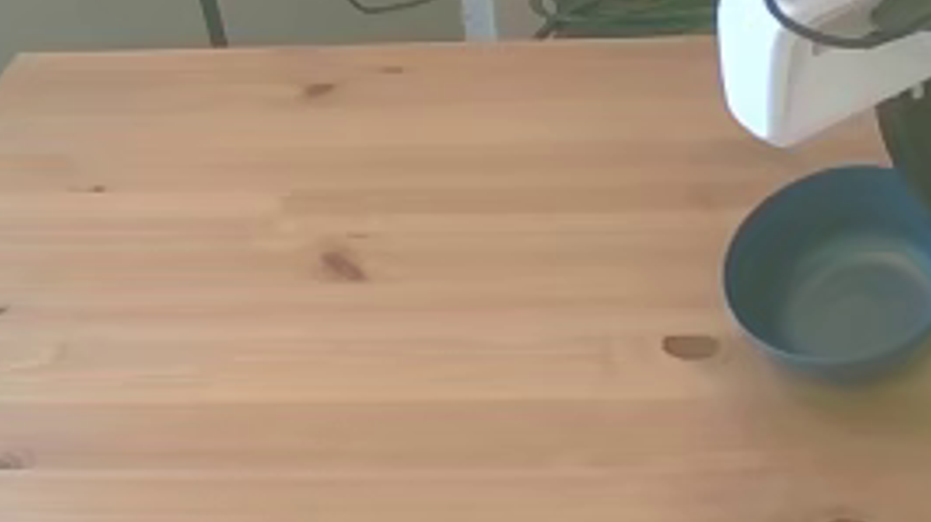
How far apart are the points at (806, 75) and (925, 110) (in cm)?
8.3
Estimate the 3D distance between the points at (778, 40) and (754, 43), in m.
0.012
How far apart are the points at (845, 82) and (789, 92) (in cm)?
3.0
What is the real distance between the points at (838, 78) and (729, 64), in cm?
4.8
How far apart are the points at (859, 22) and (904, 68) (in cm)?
3.6
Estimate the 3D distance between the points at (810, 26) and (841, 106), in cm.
4.5
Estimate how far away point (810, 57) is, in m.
0.593
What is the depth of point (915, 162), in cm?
66.1
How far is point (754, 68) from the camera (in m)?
0.584
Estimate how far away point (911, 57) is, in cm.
62.0
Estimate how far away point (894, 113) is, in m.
0.650
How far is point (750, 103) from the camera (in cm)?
59.7
